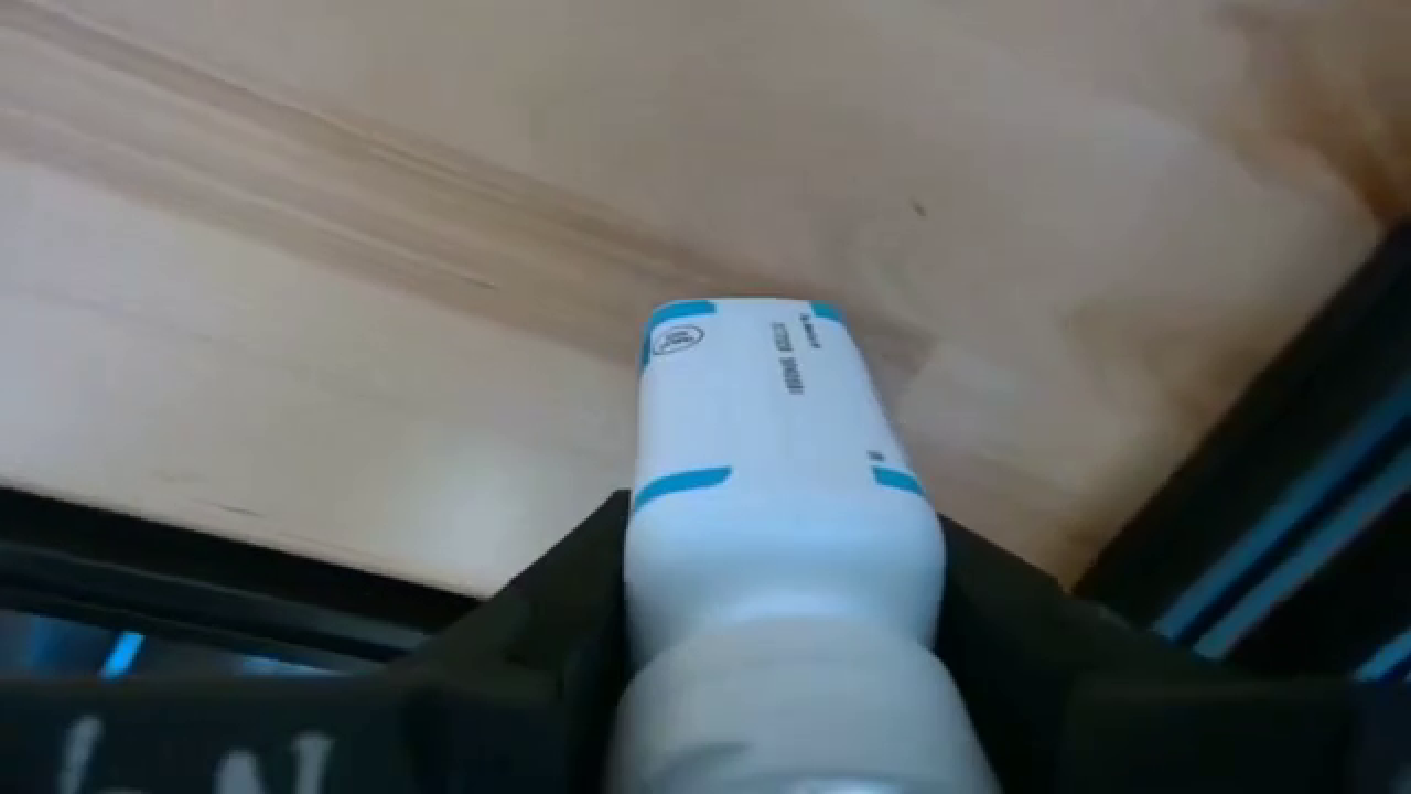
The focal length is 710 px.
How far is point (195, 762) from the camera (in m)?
0.035
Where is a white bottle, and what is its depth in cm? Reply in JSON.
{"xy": [790, 698], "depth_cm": 6.2}
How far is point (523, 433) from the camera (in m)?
0.138
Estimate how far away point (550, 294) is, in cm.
12.3
